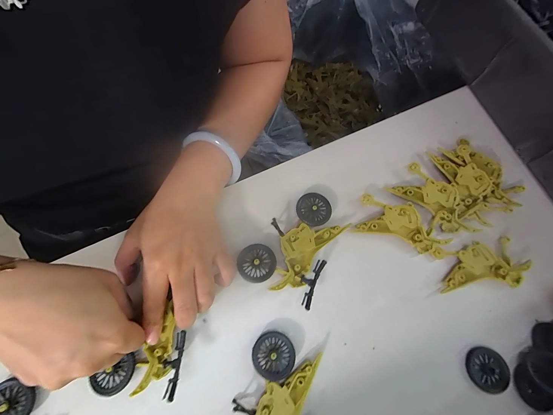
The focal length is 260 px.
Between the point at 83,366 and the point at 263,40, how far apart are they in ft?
1.012

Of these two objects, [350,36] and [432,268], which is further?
[350,36]

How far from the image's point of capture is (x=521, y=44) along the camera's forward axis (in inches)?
10.65

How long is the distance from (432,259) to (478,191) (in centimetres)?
9.4

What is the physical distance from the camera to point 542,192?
12.08 inches

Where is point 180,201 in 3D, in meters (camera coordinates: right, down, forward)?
(-0.087, -0.006, 0.232)

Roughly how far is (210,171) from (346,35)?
2.040 feet

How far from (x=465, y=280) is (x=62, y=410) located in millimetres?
381

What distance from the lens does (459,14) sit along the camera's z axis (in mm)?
328

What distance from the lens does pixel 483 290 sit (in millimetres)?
261

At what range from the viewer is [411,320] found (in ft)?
0.828

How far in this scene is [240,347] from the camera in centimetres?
23.7

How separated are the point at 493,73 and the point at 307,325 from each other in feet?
1.205

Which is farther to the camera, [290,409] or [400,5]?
[400,5]

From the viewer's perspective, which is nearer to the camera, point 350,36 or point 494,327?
point 494,327

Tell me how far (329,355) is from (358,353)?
0.092 ft

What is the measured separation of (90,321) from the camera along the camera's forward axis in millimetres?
171

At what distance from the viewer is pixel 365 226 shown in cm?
27.4

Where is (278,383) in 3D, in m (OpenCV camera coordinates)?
(0.002, 0.152, 0.221)

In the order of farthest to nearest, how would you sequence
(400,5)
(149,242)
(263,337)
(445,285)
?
(400,5), (445,285), (263,337), (149,242)

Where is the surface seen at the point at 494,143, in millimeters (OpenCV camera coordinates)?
(283, -84, 332)

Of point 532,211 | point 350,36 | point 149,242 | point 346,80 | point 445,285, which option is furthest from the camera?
point 346,80

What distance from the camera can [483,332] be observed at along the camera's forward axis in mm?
252
